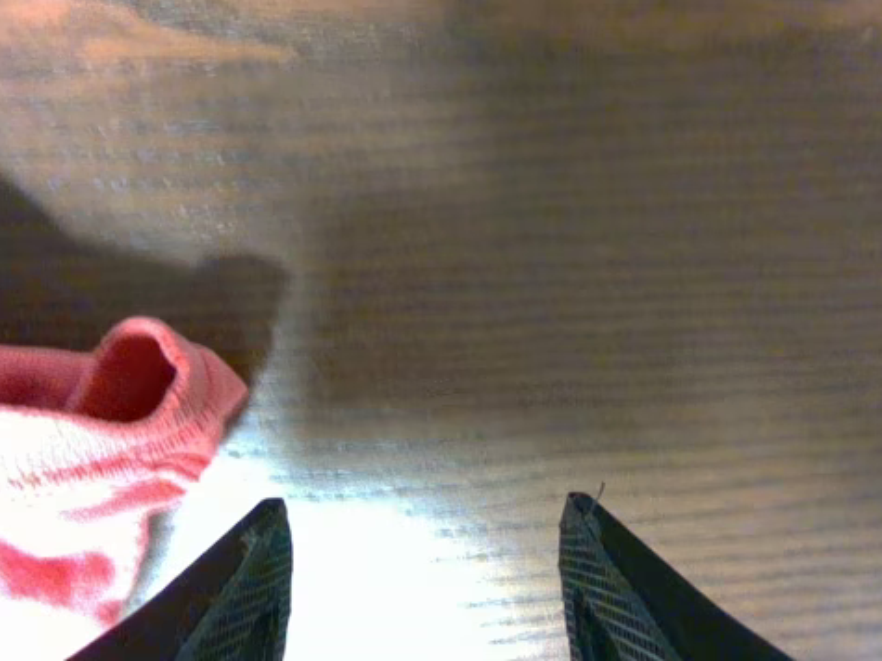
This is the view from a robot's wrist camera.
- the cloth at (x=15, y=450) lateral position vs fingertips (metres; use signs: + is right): -0.071
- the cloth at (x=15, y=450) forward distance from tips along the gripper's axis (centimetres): 1.4
